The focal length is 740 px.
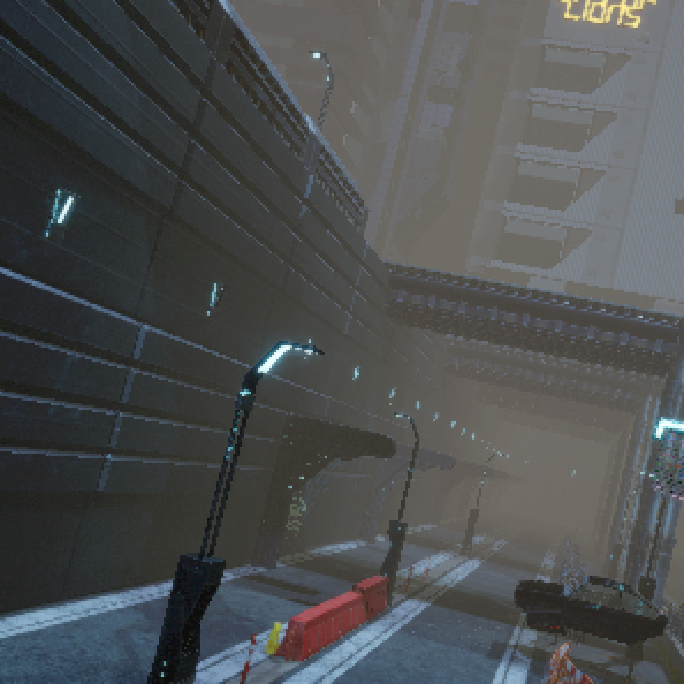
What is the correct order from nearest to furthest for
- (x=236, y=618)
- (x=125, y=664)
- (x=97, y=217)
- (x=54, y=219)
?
(x=125, y=664) < (x=54, y=219) < (x=97, y=217) < (x=236, y=618)

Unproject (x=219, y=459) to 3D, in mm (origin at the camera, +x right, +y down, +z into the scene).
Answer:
(-3150, 3276, 20497)

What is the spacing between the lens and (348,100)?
65.1 m

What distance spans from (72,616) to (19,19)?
10.4 metres

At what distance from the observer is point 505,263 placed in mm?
71219

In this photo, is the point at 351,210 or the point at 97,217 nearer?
the point at 97,217

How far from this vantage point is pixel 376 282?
30728 millimetres

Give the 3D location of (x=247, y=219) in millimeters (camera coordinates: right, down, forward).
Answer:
(-2201, -2968, 19563)

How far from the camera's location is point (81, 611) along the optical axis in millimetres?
15287

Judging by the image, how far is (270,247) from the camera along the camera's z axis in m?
21.2

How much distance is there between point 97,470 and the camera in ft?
51.5

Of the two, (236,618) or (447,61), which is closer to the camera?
(236,618)

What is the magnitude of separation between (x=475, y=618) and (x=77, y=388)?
45.8 ft

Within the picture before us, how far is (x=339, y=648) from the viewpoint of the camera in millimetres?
16077

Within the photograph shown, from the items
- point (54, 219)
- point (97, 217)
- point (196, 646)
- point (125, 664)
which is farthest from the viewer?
point (97, 217)

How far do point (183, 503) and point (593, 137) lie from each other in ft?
211

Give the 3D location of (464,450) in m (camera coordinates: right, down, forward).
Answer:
(10.39, 9.16, 59.92)

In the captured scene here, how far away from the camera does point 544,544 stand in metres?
55.4

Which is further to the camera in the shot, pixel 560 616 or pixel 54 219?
pixel 560 616

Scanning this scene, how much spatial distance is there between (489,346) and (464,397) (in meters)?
11.1

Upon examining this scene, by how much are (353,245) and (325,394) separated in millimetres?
5710

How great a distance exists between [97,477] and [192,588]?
636cm

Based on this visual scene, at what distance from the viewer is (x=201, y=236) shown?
17.9 metres
